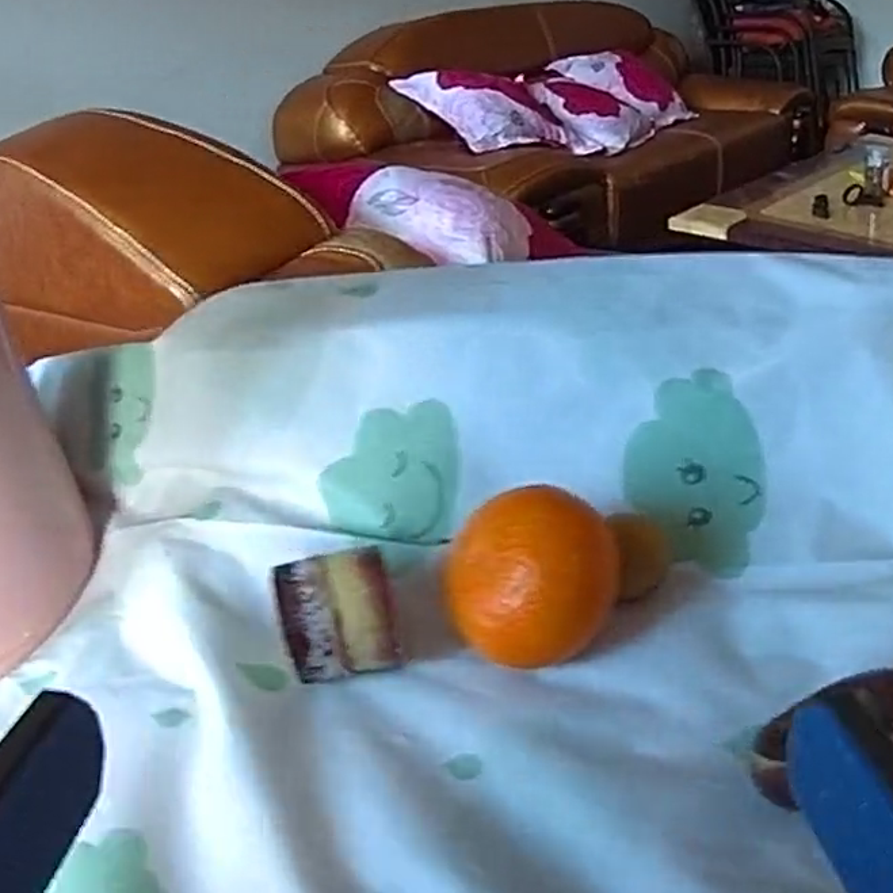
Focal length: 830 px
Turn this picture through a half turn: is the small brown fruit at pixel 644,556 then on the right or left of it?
left
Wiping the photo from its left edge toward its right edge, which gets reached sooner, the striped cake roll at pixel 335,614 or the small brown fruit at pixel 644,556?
the striped cake roll
